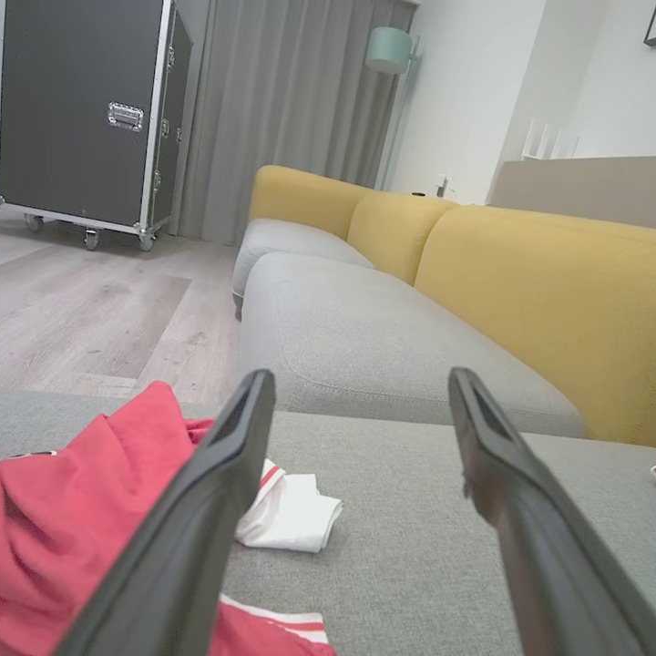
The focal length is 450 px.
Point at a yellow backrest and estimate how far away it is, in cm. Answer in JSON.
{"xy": [651, 317], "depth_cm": 73.7}
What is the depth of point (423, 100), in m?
2.794
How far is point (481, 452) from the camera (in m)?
0.079
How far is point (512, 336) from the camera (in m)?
1.072
